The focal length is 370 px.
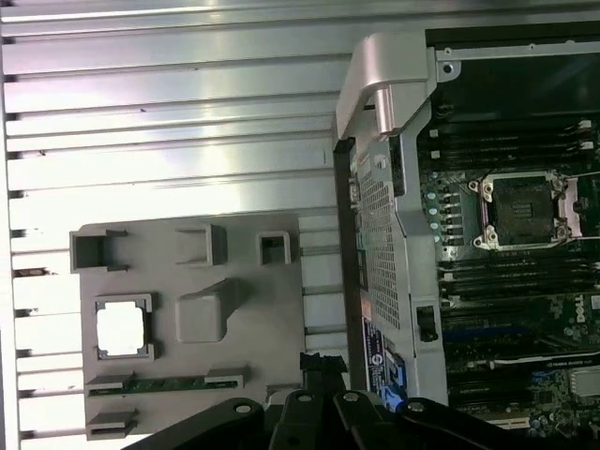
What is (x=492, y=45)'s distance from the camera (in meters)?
0.214

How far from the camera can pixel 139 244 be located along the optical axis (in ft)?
1.199

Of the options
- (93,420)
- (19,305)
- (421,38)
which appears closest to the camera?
(421,38)

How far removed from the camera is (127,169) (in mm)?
373

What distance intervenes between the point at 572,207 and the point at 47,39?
55.7cm

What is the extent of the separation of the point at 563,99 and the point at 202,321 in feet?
1.149

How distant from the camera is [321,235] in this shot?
0.376 m

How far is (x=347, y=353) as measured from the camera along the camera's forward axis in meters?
0.370

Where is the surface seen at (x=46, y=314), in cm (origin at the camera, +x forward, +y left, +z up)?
(36.8, 25.4, -8.5)

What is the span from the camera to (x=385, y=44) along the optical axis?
21.2 cm

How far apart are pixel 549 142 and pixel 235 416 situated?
0.397 m

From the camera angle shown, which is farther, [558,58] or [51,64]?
[51,64]

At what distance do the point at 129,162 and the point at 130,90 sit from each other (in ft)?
0.246

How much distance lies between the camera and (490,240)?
14.08 inches

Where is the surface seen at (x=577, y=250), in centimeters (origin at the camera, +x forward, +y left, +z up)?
(36.3, -27.4, -2.1)

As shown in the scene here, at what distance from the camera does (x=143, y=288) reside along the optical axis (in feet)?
1.192

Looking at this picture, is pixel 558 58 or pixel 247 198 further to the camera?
pixel 247 198

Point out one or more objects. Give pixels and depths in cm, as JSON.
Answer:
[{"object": "cpu", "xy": [123, 330], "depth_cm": 34.7}, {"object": "socket", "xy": [520, 210], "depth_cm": 36.1}]
